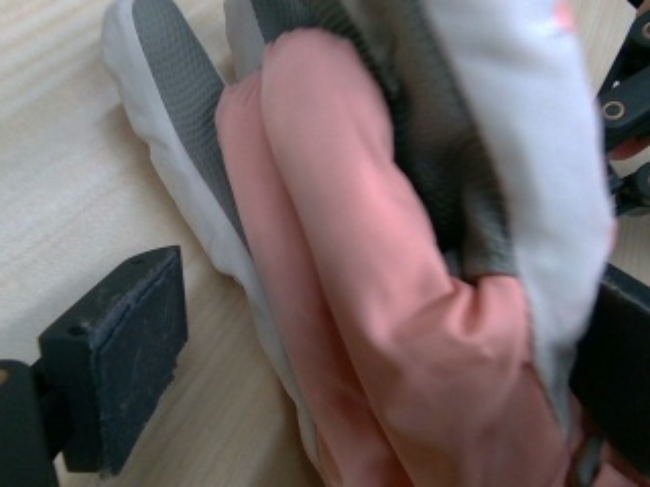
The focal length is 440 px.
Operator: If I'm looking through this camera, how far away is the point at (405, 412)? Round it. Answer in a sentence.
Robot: The estimated depth of the point at (405, 412) from the camera is 7 centimetres.
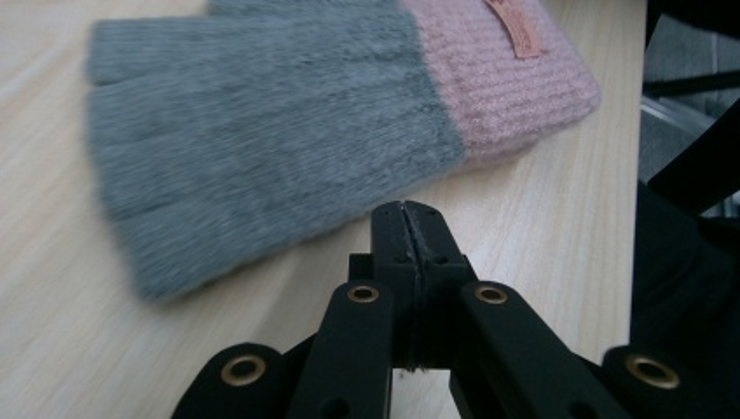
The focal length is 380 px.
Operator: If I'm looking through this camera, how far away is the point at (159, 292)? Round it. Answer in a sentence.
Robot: The estimated depth of the point at (159, 292) from the camera is 10 centimetres.
